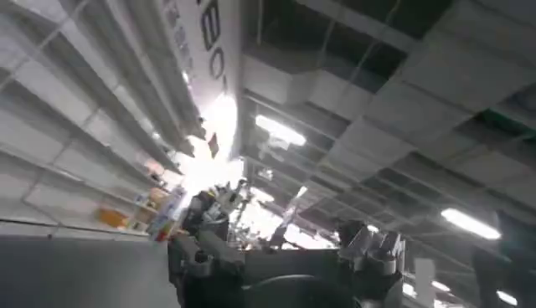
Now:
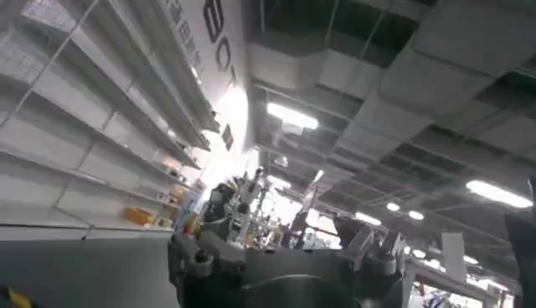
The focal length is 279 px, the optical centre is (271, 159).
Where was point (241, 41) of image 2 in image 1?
[236, 52]
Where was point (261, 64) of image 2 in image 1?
[254, 76]
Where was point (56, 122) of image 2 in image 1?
[35, 113]
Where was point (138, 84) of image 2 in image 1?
[126, 83]
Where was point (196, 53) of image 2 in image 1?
[189, 60]
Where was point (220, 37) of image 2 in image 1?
[215, 46]
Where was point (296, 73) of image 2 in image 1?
[288, 89]
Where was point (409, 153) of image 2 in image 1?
[391, 178]
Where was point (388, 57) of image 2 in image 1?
[376, 83]
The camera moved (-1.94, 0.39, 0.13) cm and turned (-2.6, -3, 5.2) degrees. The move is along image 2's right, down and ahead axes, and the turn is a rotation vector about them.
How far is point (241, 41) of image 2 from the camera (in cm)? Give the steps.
Match in image 1: (236, 52)
Lens distortion: small
Without the rotation = (236, 52) rotated by (2.6, 3, -5.2) degrees = (240, 41)
Disparity in x = 240 - 241 = -1 px, too small to triangulate
Estimated depth ≈ 448.0 cm
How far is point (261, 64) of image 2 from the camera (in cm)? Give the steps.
Match in image 1: (254, 76)
Lens distortion: small
Without the rotation = (254, 76) rotated by (2.6, 3, -5.2) degrees = (260, 64)
Disparity in x = 260 - 261 = -1 px, too small to triangulate
Estimated depth ≈ 533.8 cm
